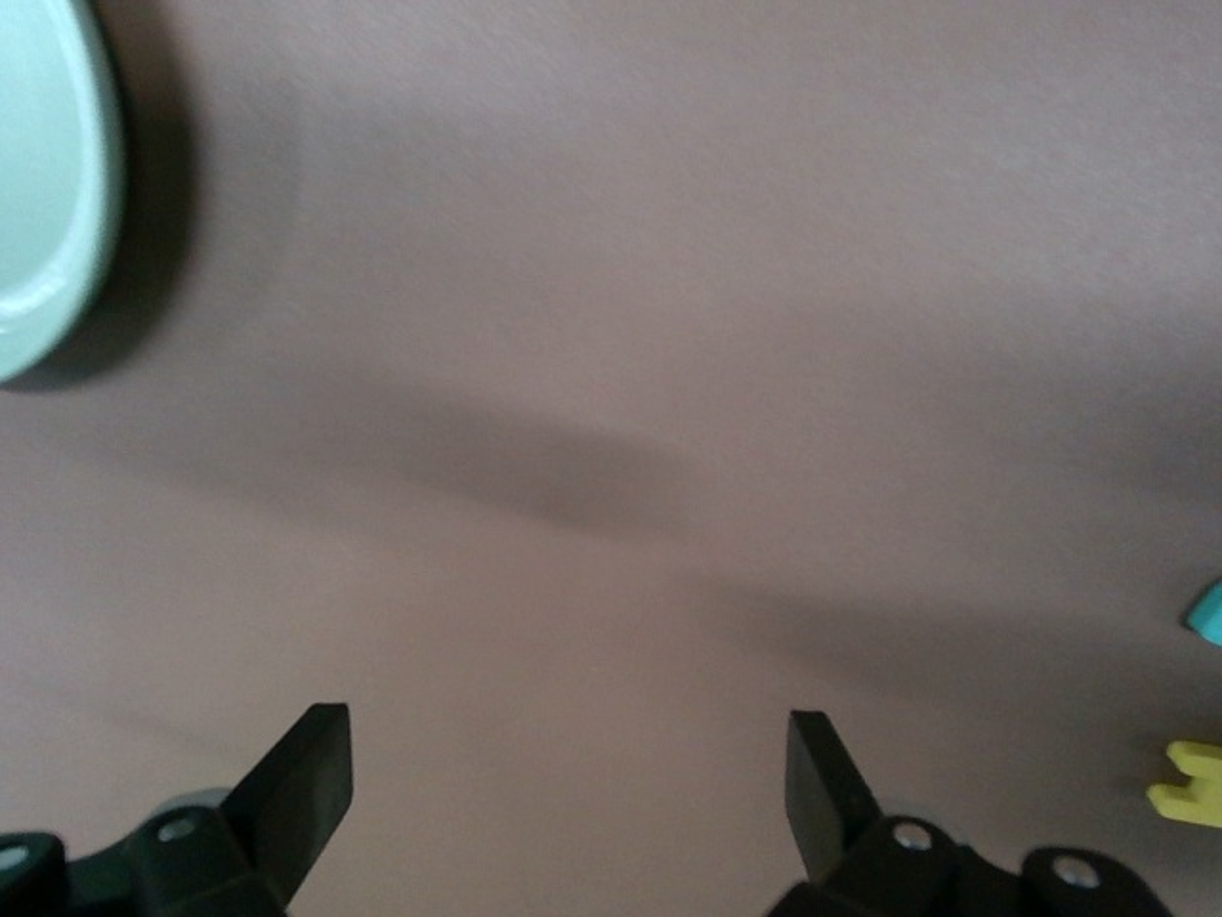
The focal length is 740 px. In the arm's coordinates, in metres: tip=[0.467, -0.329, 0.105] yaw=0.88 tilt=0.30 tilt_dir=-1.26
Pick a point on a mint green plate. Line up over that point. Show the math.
Mint green plate: pixel (62, 138)
Going straight down, the gripper lands at: (638, 536)
Error right in the picture ~ -0.193 m
Error up in the picture ~ 0.138 m
Picture right, in the arm's axes = (cos(yaw), sin(yaw)) = (cos(0.88), sin(0.88)) = (0.637, 0.771)
Picture up, in the arm's axes = (-sin(yaw), cos(yaw)) = (-0.771, 0.637)
Move = error right * picture right + error up * picture up = -0.193 * (0.637, 0.771) + 0.138 * (-0.771, 0.637) = (-0.229, -0.061) m
Goal = tip + move = (0.467, -0.329) + (-0.229, -0.061) = (0.238, -0.390) m
Distance to move = sqrt((-0.229)**2 + (-0.061)**2) = 0.237 m
Lined up to begin with (within 0.02 m)? 0.237 >= 0.02, so no
